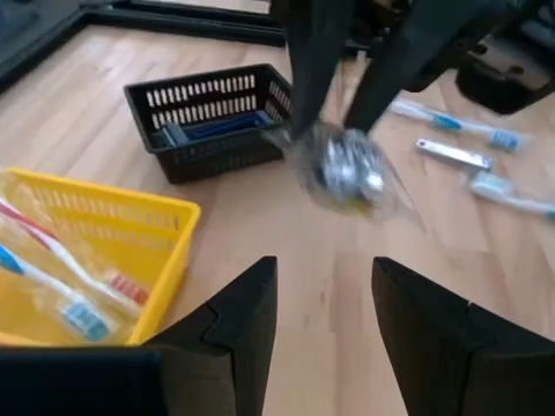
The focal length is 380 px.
How far is the yellow basket @ (134, 224) laterally from where the fingertips are?
Options: right 13 centimeters | left 13 centimeters
left 13 centimeters

Which side would I find the black basket @ (191, 99) on relative to my fingers, left or right?
Options: left | right
left

in gripper frame, up/down to the black basket @ (191, 99)?
Options: up 3 centimeters | down 3 centimeters
up 3 centimeters

